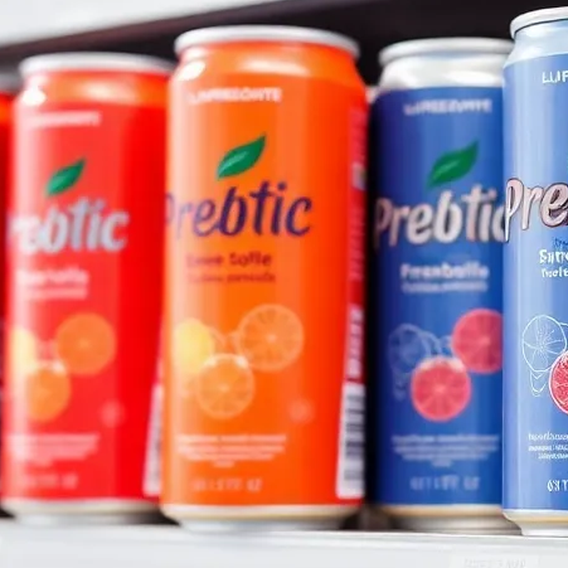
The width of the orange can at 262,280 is 6.0 cm.
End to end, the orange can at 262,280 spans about 15.5 cm.
